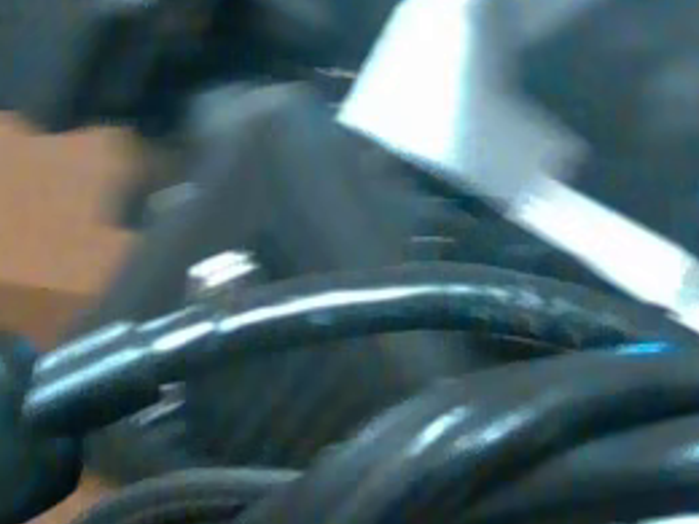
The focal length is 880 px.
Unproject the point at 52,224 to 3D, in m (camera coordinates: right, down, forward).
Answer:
(-0.367, -0.046, 1.050)

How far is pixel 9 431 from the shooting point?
125 millimetres

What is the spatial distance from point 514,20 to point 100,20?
0.107m

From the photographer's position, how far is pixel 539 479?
0.082 metres

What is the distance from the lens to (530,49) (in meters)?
0.160

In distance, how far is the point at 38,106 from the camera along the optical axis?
22.0 cm

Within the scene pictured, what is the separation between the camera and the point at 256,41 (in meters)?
0.230

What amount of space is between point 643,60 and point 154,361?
107mm

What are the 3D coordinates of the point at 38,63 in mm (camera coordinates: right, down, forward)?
(-79, -50, 217)

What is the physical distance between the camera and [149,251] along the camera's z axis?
0.465ft

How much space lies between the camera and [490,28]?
0.537 ft

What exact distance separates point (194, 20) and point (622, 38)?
0.378 feet

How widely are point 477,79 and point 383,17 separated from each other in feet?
0.200

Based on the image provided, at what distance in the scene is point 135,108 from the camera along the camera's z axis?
234 mm

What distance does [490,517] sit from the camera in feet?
0.269

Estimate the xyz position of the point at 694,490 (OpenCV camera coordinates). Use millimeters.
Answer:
(32, 21, 83)
